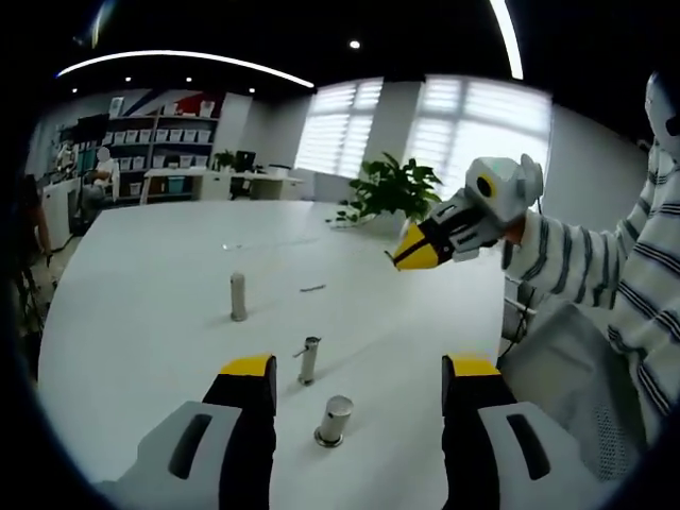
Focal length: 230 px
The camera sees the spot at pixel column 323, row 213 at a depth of 1.12 m.
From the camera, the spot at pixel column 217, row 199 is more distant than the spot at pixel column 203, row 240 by 1.94 m.
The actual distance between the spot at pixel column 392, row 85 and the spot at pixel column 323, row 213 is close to 2.79 m.
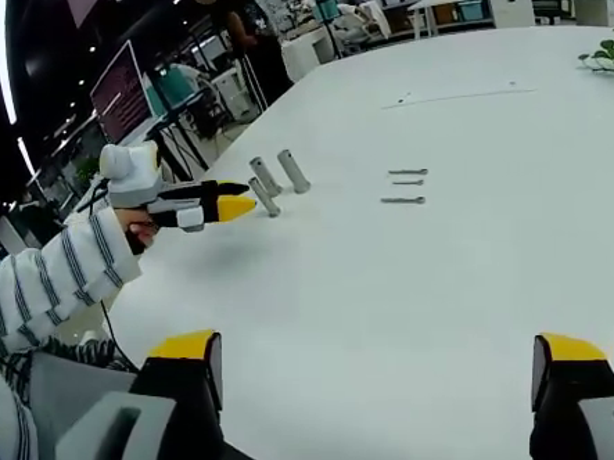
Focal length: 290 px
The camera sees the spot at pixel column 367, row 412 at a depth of 0.18 m.
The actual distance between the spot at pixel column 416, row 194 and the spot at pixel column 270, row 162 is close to 0.32 m.
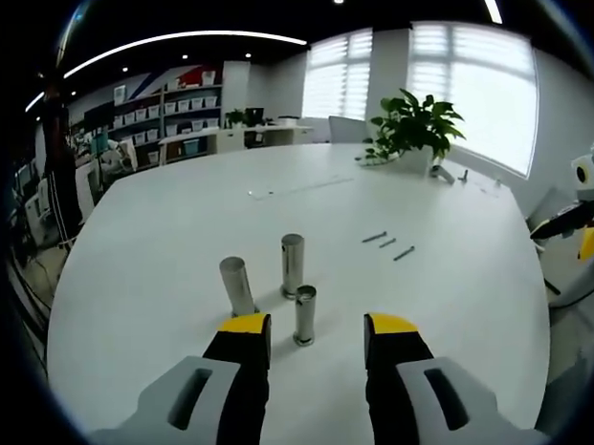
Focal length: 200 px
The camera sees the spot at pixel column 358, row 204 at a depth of 0.39 m.
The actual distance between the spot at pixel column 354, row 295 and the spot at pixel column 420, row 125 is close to 0.79 m.
